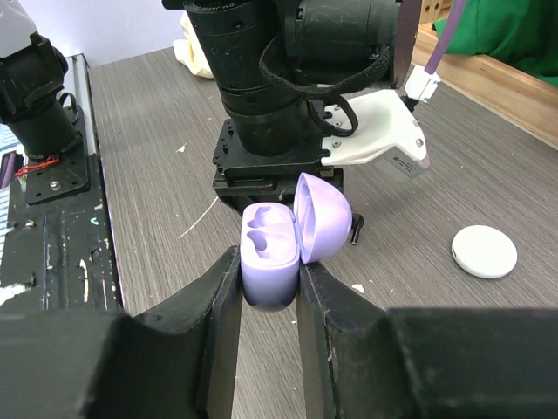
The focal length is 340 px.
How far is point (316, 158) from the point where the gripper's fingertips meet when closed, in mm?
107

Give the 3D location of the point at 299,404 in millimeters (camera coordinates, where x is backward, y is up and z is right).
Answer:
(-237, -133, 18)

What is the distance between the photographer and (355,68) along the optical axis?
16.2 centimetres

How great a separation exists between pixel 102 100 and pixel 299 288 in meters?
0.545

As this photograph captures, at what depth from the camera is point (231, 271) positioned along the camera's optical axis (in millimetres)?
113

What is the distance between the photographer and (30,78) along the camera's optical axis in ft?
1.158

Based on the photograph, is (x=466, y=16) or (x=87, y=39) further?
(x=87, y=39)

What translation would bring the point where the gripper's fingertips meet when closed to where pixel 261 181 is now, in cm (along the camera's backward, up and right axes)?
(-11.0, 4.2, -0.7)

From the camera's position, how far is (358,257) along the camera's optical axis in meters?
0.311

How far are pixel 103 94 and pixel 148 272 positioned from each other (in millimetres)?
373

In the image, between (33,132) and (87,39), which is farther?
(87,39)

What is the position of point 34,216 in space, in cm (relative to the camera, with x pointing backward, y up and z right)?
(-37.3, -0.3, -26.4)

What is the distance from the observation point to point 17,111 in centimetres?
35.9

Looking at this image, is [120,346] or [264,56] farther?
[264,56]

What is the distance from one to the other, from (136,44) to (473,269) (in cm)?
69.7

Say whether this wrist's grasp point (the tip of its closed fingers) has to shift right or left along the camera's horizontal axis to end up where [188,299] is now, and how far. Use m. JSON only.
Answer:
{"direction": "left", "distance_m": 0.020}

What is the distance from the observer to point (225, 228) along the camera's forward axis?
0.345 meters

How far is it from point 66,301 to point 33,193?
16.3cm

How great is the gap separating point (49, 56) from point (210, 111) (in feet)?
0.648

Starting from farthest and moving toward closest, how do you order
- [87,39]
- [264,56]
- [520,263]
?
[87,39], [520,263], [264,56]

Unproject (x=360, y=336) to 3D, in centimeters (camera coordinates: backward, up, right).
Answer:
(-4.3, -1.5, 1.1)

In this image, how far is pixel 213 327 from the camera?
0.076 metres

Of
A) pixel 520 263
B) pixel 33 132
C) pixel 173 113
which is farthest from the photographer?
pixel 173 113

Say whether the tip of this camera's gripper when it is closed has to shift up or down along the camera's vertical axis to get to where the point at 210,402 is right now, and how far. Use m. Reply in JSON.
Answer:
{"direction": "down", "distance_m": 0.023}

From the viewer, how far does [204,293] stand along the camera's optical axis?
92 millimetres

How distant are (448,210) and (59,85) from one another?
1.453 ft

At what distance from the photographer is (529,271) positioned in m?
0.288
